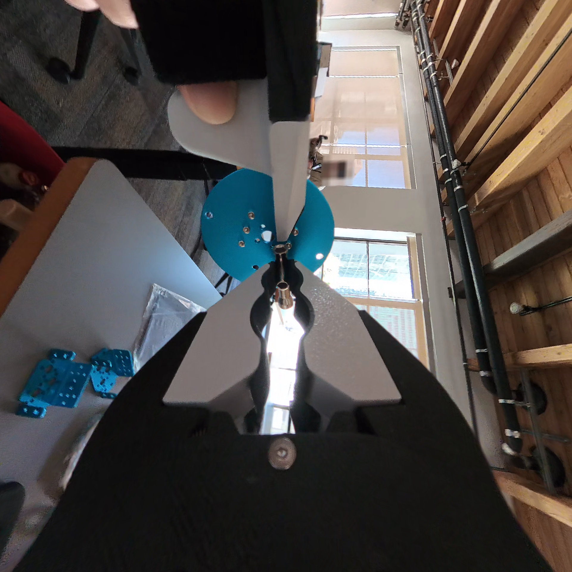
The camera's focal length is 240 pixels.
what is distance of pixel [195, 390] to the camera
I need it in meters. 0.07
Checking: how far is pixel [477, 66] from my camera right now? I need it in meters. 3.83
Need depth of pixel [420, 192] from the camera. I need it in meters. 4.43
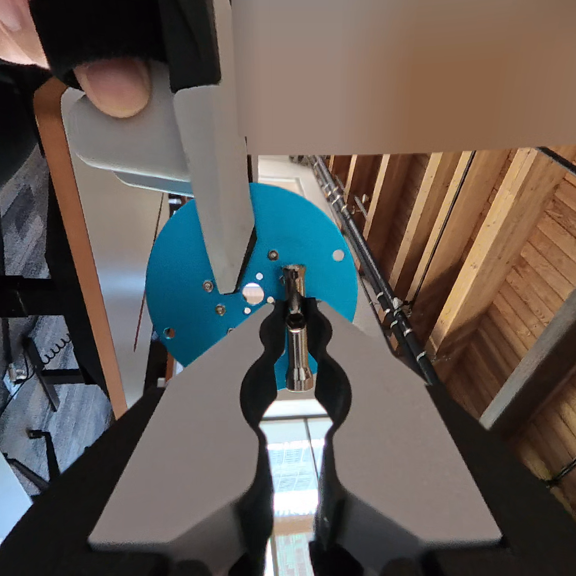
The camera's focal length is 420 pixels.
what is distance of pixel [113, 258] to the camera
I need it in meters. 0.84
Checking: how far is pixel [41, 56] from my camera right now? I need it in meters. 0.17
Need depth of pixel [89, 414] from the camera. I need it in meters. 3.17
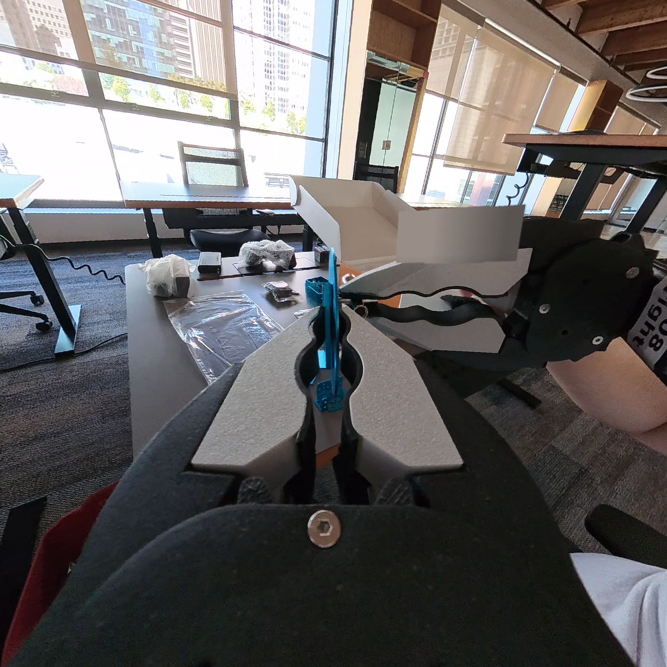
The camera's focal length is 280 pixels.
what is distance of pixel [519, 98] to the camera
I need it in meters. 4.91
Checking: how far is pixel [658, 8] from my camera right now? I need it in meters. 3.97
Need depth of pixel [112, 216] from the camera. I need it in meters. 2.74
